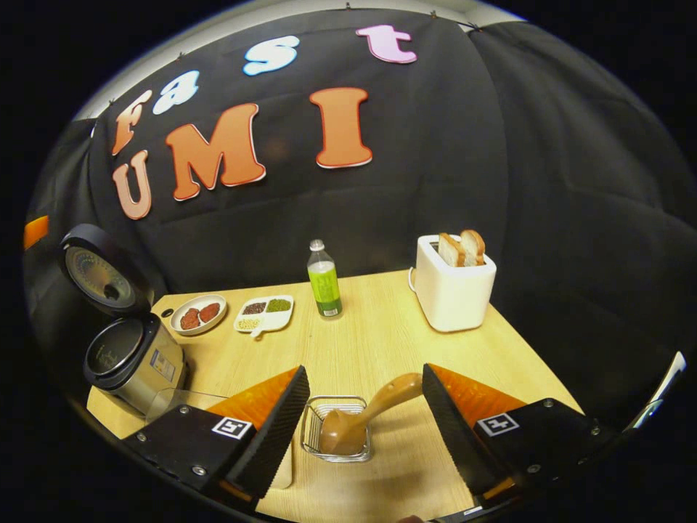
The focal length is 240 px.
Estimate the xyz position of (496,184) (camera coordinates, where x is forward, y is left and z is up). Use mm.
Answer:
(604, -481, 291)

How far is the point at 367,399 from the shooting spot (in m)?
0.297

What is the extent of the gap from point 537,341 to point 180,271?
1.306 metres

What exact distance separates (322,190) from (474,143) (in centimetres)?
50.1

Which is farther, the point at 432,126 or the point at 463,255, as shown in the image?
the point at 432,126

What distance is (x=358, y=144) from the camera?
565 millimetres

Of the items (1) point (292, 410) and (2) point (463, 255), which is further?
(2) point (463, 255)

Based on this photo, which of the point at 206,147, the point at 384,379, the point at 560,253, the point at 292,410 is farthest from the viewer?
the point at 206,147

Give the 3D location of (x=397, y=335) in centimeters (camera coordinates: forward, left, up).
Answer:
(43.6, -9.8, -17.0)

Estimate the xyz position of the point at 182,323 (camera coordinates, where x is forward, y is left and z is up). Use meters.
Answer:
(0.526, 0.492, -0.200)

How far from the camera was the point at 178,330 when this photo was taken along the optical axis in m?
0.483

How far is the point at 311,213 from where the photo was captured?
0.657 m

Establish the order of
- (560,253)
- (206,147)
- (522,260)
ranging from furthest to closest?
(522,260), (206,147), (560,253)

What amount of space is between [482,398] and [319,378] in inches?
13.20

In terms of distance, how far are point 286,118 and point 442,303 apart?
2.175 feet

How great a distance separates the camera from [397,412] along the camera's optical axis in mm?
261

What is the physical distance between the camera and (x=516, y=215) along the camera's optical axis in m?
0.594

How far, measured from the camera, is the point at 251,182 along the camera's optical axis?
1.983 ft

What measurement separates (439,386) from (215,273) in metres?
0.830

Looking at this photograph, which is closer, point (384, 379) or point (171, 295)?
point (384, 379)

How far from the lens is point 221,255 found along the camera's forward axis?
0.707m

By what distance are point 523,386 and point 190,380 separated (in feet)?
2.082

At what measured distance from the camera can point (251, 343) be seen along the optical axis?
0.467 m
